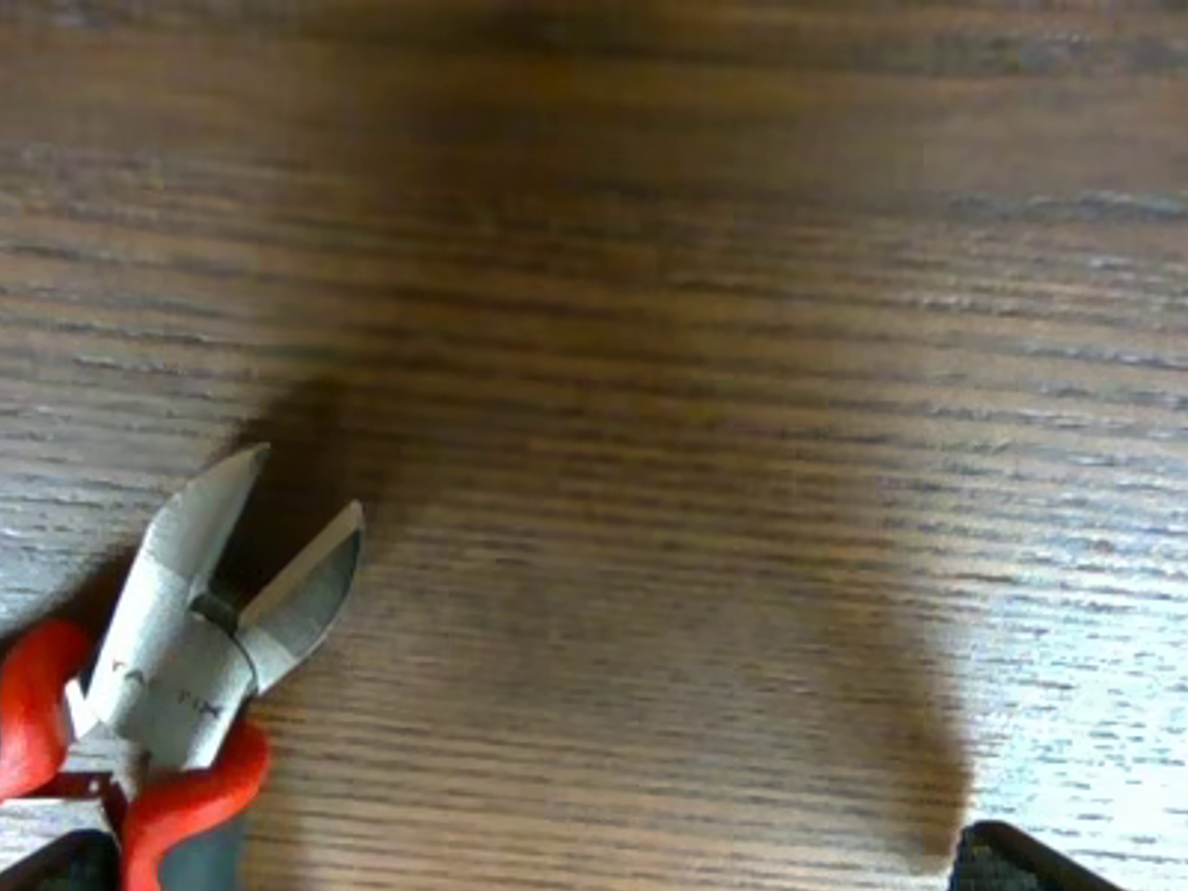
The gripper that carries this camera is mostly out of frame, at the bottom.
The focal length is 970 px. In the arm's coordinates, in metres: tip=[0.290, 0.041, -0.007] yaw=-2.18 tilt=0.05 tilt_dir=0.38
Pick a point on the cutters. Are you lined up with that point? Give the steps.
Cutters: at (161, 746)
Spot straight below the gripper: (542, 833)
Gap right in the picture ≈ -0.035 m
Gap up in the picture ≈ 0.015 m
Picture right, in the arm's axes = (cos(yaw), sin(yaw)) = (cos(-2.18), sin(-2.18)) = (-0.572, -0.820)
Picture up, in the arm's axes = (-sin(yaw), cos(yaw)) = (0.820, -0.572)
Move = gap right · picture right + gap up · picture up = -0.035 · (-0.572, -0.820) + 0.015 · (0.820, -0.572) = (0.032, 0.020) m
Goal = tip + move = (0.290, 0.041) + (0.032, 0.020) = (0.322, 0.061) m
Length of the move = √(0.032² + 0.020²) = 0.038 m
Lined up (within 0.02 m)? 0.038 ≥ 0.02, so no
